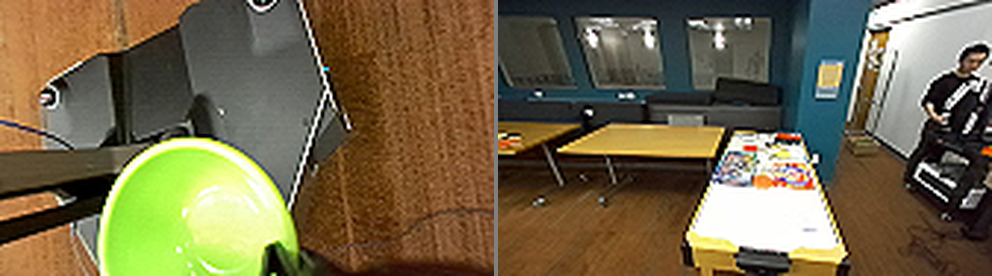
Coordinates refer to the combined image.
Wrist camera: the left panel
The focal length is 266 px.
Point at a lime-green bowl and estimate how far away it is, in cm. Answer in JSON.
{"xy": [195, 221], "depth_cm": 18.1}
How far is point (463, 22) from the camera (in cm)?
59.0
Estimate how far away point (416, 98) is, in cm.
61.9
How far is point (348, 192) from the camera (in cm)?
66.6
